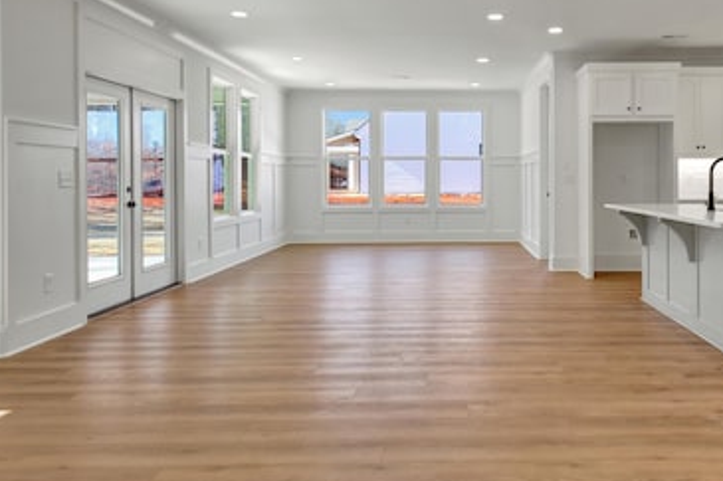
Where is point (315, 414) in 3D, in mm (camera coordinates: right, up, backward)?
(-196, -846, -3211)

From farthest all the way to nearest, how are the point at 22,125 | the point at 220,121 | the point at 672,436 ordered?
the point at 220,121
the point at 22,125
the point at 672,436

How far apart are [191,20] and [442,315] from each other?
3.98 meters

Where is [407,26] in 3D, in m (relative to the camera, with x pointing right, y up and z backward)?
(0.49, 2.28, -6.28)

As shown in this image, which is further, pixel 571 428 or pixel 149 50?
pixel 149 50

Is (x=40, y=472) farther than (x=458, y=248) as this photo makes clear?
No

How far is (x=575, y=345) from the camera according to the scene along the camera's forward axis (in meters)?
4.15

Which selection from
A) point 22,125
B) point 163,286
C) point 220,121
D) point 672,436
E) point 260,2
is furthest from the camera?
point 220,121

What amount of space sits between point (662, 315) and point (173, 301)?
4599 mm

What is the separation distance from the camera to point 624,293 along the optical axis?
19.3 feet

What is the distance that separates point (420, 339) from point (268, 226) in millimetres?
6379

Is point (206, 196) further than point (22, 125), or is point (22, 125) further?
point (206, 196)

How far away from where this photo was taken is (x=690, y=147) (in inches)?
259

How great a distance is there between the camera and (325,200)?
11.5m

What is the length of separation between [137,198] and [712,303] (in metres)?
5.26

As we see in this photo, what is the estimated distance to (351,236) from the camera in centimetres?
1143

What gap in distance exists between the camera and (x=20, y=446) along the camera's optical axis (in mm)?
3077

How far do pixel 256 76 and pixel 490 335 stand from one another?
657 centimetres

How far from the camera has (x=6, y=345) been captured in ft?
15.2

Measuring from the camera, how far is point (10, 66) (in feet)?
14.7

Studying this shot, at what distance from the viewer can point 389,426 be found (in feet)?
9.80

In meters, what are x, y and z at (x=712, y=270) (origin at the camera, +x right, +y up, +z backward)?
(2.45, -0.22, -3.95)

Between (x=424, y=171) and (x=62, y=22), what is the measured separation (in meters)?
7.14
